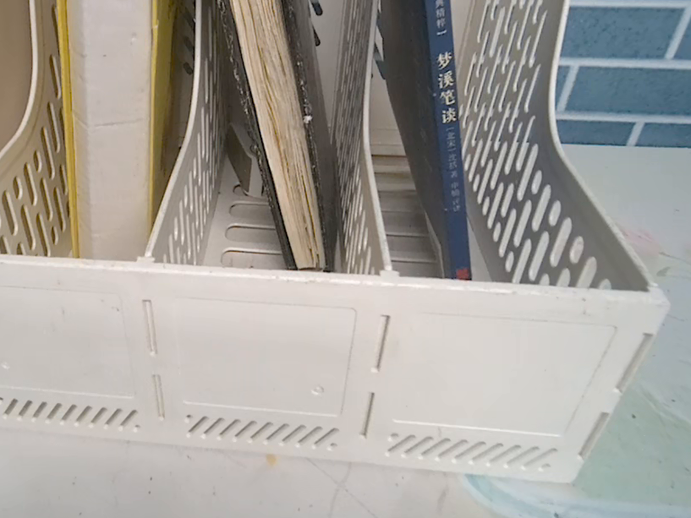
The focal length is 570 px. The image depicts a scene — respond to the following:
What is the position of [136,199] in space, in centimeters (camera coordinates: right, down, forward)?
(-9.0, -2.3, 22.9)

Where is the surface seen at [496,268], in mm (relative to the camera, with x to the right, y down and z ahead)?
(73, 4, 317)

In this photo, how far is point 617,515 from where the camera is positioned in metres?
0.241

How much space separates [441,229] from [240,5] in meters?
0.126

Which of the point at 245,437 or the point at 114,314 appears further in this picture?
the point at 245,437

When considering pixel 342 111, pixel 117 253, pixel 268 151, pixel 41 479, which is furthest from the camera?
pixel 342 111

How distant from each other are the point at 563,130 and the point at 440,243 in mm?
247

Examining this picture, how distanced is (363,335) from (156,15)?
0.128m

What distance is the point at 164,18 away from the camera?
201mm

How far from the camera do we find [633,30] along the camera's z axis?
0.436 m

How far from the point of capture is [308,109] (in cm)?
26.4

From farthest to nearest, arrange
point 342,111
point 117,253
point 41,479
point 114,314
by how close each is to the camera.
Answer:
1. point 342,111
2. point 117,253
3. point 41,479
4. point 114,314

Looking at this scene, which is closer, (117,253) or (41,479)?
(41,479)

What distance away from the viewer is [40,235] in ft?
0.853

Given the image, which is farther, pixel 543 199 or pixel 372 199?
pixel 543 199

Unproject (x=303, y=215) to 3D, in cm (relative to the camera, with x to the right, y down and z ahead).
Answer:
(-2.4, -2.0, 28.7)

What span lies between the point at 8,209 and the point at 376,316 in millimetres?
169

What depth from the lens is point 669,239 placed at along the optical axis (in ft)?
1.268

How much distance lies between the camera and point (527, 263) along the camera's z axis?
0.925ft

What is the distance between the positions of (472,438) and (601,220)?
0.287 feet

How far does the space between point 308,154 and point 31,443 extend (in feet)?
0.567

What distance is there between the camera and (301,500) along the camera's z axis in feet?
0.727

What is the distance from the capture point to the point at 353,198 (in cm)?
26.8
